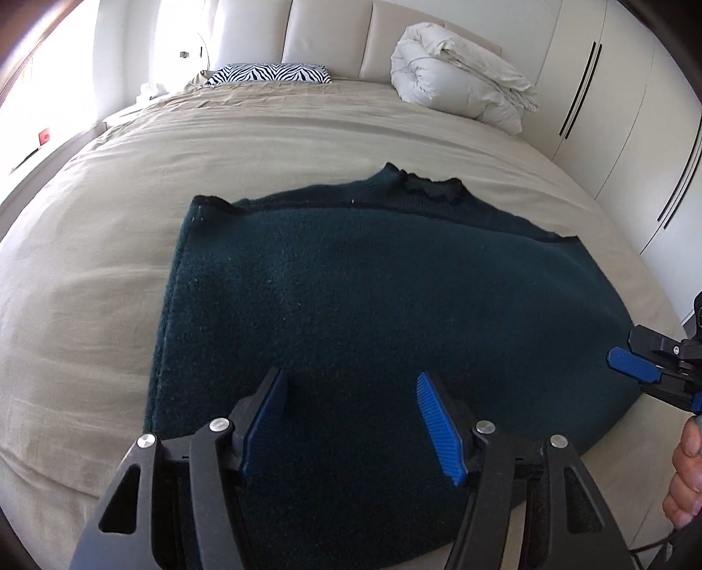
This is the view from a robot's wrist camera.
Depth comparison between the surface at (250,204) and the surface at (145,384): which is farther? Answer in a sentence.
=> Comparing the surface at (145,384) and the surface at (250,204), the more distant object is the surface at (250,204).
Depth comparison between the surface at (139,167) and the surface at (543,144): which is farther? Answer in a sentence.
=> Comparing the surface at (543,144) and the surface at (139,167), the more distant object is the surface at (543,144).
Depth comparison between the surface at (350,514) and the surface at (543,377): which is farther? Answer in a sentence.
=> Comparing the surface at (543,377) and the surface at (350,514), the more distant object is the surface at (543,377).
